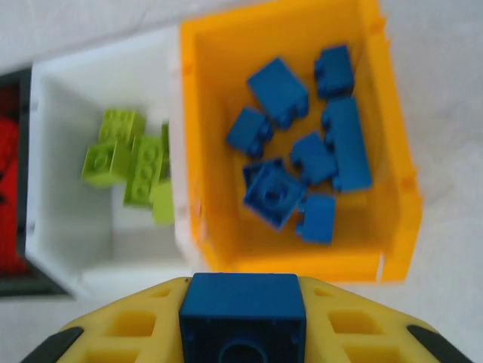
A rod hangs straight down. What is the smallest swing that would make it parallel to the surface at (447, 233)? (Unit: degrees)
90

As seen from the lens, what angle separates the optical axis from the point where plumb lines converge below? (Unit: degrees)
16

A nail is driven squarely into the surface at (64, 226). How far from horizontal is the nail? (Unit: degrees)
1

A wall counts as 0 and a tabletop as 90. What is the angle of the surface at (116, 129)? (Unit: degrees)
85

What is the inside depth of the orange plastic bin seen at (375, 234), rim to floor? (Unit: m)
0.075

